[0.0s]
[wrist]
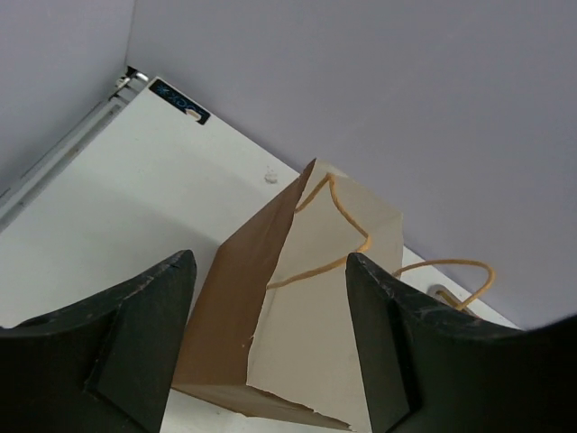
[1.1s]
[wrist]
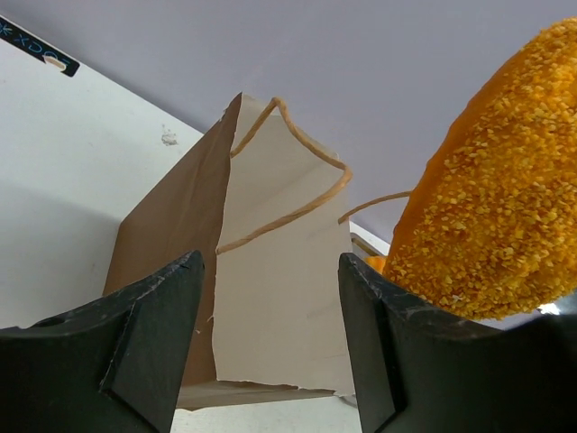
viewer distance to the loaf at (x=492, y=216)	0.145 m
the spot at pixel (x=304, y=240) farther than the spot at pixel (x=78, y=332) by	0.250 m
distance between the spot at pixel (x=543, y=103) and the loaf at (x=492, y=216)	0.050 m
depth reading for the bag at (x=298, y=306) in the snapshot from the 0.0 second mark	0.268 m
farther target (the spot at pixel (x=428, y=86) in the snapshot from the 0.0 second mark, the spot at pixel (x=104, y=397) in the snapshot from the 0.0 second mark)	the spot at pixel (x=428, y=86) in the snapshot from the 0.0 second mark
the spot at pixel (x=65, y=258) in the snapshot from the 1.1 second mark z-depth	0.394 m
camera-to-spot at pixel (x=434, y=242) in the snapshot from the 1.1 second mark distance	0.154 m
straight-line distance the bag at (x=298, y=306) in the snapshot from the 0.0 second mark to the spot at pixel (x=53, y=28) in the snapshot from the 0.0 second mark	0.391 m
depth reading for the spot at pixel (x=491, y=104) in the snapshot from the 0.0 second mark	0.480 m
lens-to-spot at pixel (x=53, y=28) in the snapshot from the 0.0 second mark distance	0.377 m
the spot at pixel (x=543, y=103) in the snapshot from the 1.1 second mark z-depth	0.141 m
